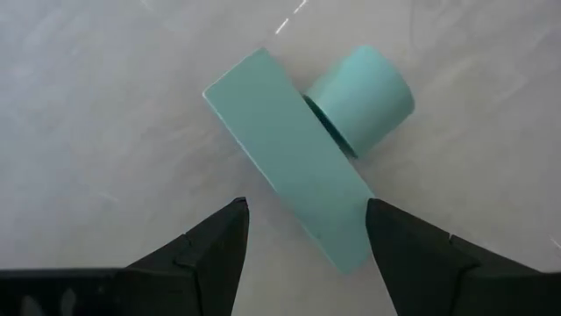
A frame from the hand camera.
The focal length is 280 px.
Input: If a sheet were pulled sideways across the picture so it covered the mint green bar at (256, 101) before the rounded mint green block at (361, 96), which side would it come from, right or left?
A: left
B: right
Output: A
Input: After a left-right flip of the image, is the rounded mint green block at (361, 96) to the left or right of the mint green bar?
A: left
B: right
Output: A
